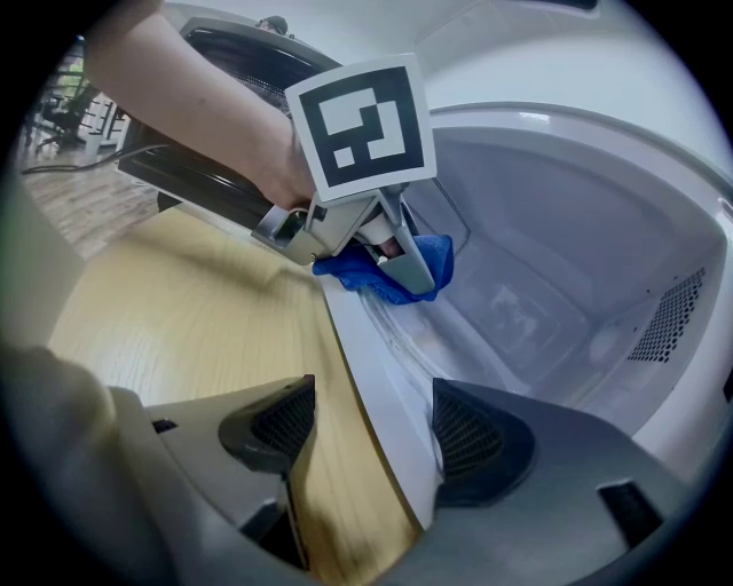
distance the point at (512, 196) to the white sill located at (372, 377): 26 cm
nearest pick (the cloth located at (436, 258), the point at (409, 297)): the cloth located at (436, 258)
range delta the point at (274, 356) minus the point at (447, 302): -25 cm
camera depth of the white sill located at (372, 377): 11 cm
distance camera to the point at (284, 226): 14 cm
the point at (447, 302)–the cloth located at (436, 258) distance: 24 cm
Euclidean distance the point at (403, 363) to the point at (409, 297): 8 cm
